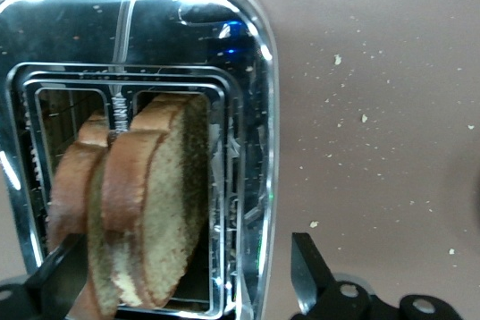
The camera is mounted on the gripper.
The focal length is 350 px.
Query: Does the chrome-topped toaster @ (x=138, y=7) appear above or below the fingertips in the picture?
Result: Above.
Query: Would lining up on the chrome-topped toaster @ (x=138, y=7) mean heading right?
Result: Nope.
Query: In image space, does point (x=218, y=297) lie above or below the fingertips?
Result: Below.
